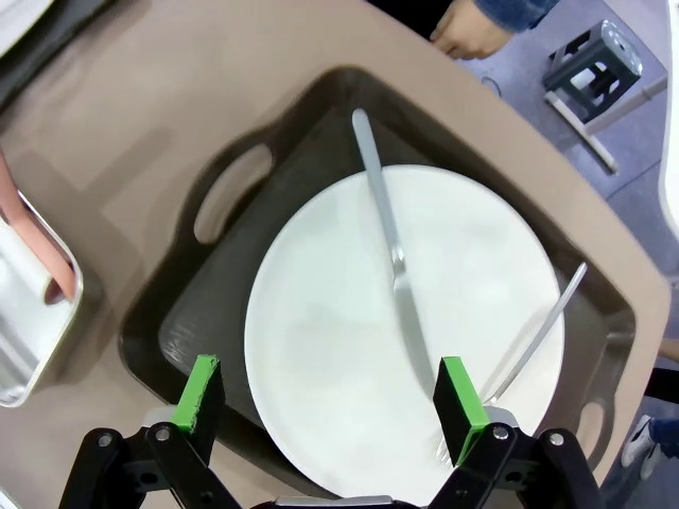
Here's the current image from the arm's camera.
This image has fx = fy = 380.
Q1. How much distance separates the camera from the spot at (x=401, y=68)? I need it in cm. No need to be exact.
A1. Its depth is about 33 cm.

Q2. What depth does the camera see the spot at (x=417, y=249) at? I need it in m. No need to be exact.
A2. 0.29 m or so.

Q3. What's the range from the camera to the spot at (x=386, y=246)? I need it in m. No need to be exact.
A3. Estimated at 0.29 m.

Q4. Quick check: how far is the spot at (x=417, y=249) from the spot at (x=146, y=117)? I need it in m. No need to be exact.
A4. roughly 0.25 m

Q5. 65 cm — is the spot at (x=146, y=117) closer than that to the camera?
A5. yes

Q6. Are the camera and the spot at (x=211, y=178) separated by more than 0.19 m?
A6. yes

